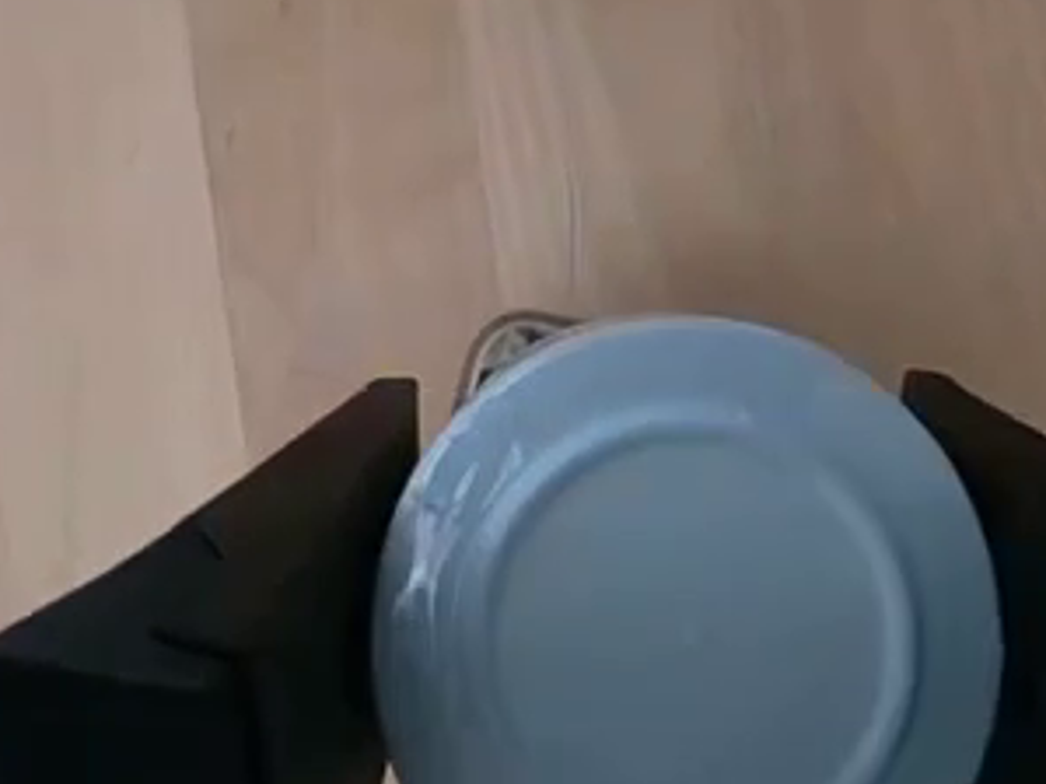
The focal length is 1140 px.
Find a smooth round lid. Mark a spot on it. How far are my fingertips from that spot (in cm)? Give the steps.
Where the fingertips would meet: pixel (650, 448), depth ≈ 11.0 cm
Smooth round lid: pixel (687, 628), depth ≈ 7.8 cm
Forward = object depth − fingertip depth = 7.8 − 11.0 = -3.2 cm
Right of the fingertips ≈ 0.0 cm
Down from the fingertips ≈ 0.7 cm
Distance = √(forward² + right² + down²) = √((-3.2)² + 0.0² + 0.7²) = 3.3 cm
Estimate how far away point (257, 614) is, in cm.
6.4
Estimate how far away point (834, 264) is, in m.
0.182
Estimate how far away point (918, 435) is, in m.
0.081
